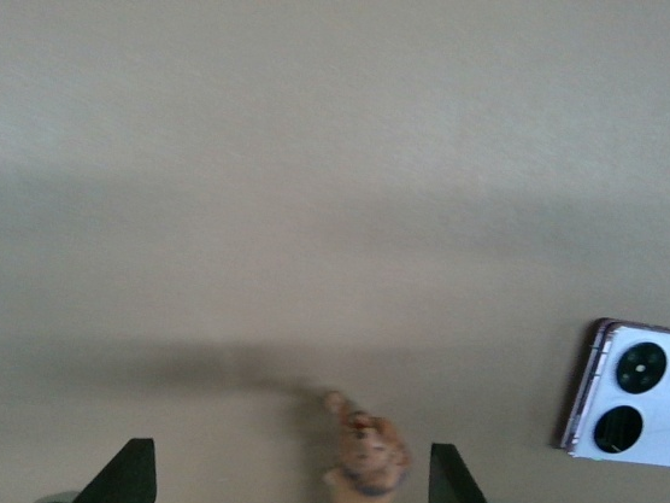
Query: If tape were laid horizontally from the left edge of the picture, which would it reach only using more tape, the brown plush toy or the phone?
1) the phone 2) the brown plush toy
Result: 1) the phone
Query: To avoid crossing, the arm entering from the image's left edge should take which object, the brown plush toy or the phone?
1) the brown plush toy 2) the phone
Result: 1) the brown plush toy
